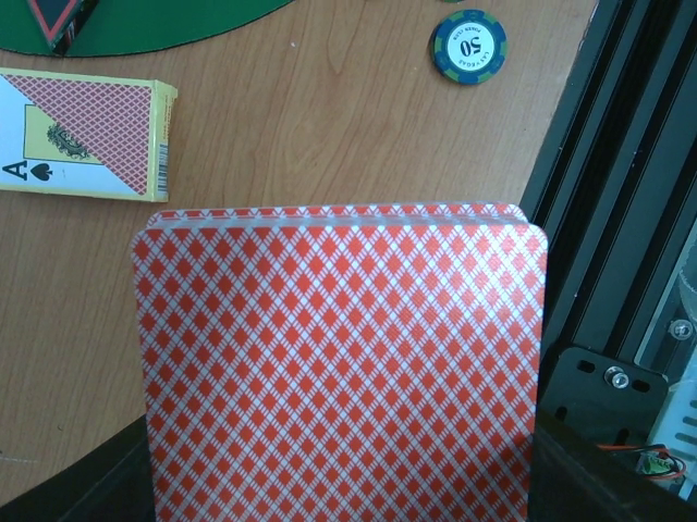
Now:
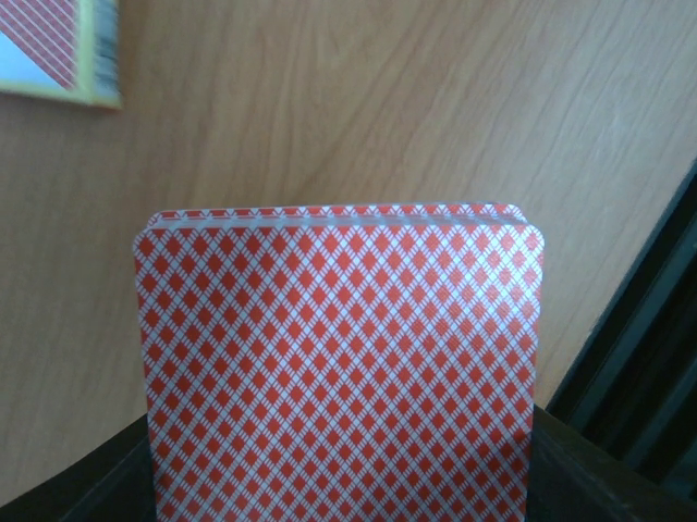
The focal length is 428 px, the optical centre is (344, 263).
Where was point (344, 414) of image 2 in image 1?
moved
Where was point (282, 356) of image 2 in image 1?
moved
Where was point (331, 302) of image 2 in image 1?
moved
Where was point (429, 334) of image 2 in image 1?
moved
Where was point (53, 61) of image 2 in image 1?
[134, 180]
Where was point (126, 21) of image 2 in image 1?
[171, 151]
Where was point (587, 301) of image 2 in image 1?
hidden
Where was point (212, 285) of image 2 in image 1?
moved
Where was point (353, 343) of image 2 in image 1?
moved
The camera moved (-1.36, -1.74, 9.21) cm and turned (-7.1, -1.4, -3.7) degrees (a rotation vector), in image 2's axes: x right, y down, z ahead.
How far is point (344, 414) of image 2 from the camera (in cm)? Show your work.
Match in image 1: it moved, so can't triangulate
Estimated depth ≈ 6.7 cm
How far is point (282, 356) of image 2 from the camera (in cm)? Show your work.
Match in image 1: it moved, so can't triangulate
Estimated depth ≈ 6.5 cm
